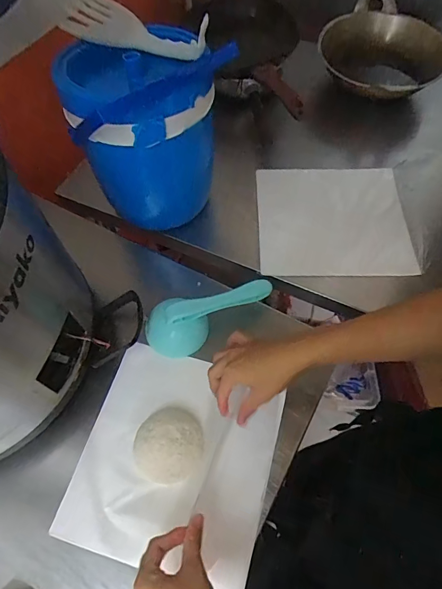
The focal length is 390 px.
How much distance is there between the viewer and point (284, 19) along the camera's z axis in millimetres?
1160

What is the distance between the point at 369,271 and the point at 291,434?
1.018ft

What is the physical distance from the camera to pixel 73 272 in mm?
592

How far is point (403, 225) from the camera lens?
709 millimetres

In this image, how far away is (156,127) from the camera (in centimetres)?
51.6

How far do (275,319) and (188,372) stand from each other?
16.9cm

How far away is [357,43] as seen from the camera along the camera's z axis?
94.7 cm

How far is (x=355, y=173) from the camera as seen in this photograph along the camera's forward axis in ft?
2.56

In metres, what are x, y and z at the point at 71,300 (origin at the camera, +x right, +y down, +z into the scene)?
(-0.214, 0.008, 0.558)

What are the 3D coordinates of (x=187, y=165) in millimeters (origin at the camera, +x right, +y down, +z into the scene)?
(-56, -214, 647)

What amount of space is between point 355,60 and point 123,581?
1198 mm

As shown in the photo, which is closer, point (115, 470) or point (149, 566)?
point (149, 566)

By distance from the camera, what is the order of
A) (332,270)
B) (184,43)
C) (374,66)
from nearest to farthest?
1. (184,43)
2. (332,270)
3. (374,66)

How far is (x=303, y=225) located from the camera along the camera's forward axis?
72.0 cm

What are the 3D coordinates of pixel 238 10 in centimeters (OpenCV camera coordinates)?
(5.3, -87.1, 119.9)

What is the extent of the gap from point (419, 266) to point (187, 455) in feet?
1.61

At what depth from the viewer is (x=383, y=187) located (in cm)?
75.8

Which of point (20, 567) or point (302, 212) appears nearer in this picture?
point (20, 567)

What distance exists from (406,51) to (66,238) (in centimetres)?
93.0

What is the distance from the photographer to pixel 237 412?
19.24 inches

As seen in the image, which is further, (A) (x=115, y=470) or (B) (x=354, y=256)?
(B) (x=354, y=256)

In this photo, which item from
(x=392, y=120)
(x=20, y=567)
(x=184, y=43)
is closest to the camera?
(x=20, y=567)

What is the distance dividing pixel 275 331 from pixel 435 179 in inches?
17.65
